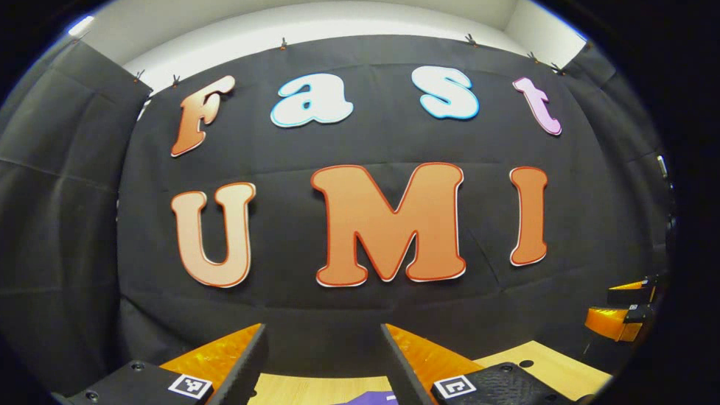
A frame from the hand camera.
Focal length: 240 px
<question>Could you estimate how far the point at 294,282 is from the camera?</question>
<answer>56.7 cm</answer>
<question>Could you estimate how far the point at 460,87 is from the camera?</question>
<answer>64.7 cm</answer>
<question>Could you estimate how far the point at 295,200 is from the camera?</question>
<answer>59.2 cm</answer>
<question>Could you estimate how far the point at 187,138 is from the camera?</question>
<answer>66.2 cm</answer>
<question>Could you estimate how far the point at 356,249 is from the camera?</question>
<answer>56.7 cm</answer>
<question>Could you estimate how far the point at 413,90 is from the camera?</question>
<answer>65.2 cm</answer>
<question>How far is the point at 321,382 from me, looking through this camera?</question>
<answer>55.7 cm</answer>
